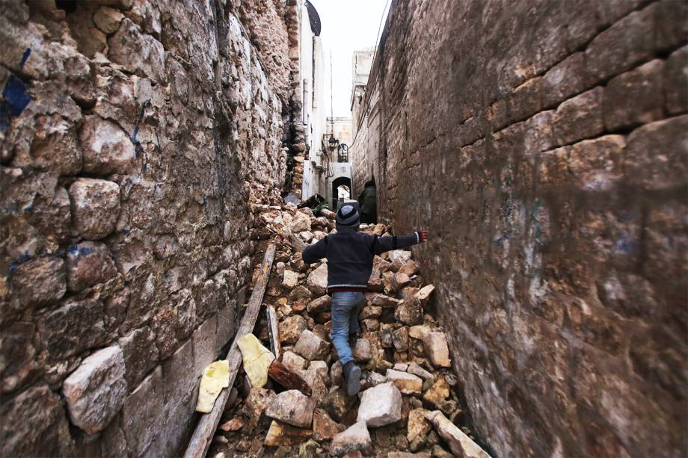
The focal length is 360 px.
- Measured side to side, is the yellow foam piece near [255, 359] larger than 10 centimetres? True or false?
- True.
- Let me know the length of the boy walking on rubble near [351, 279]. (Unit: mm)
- Approximately 1147 millimetres.
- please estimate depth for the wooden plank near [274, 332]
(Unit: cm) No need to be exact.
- Approximately 228 centimetres.
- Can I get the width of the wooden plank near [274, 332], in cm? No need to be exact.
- Approximately 6 centimetres.
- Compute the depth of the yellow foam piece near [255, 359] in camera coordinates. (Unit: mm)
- Approximately 2068 millimetres.
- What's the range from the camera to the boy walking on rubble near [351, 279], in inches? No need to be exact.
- Approximately 86 inches.
